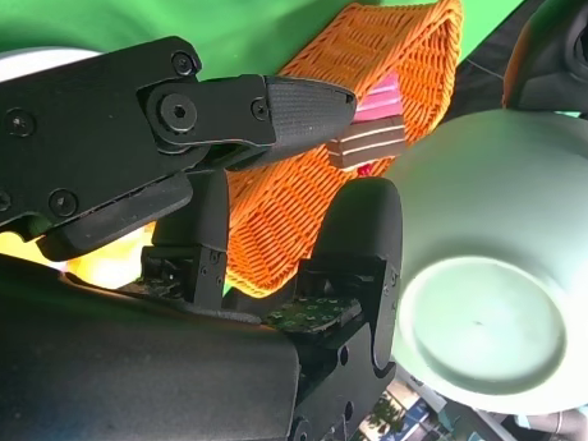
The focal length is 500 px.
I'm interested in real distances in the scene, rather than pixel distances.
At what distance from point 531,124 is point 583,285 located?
9.7 centimetres

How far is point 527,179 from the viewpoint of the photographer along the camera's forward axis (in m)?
0.250

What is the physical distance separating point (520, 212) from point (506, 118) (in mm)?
76

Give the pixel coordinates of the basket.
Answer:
[367, 73]

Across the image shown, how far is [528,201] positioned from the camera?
243 mm

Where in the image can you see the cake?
[367,128]

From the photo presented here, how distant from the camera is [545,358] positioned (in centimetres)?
25.9

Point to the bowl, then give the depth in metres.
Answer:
(502, 301), 0.253 metres

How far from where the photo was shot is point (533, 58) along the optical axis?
28.0 cm

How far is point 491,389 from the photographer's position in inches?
11.19

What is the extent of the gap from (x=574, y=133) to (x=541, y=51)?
0.049 m

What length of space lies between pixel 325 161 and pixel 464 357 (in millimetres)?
277

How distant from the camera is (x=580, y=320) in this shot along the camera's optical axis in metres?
0.236

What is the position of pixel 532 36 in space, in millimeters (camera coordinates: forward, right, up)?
(279, 131, 101)

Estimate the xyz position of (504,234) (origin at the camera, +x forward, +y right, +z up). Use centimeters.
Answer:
(24.0, 10.0, -0.7)

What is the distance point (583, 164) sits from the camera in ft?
0.816

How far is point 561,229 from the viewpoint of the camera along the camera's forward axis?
233 millimetres
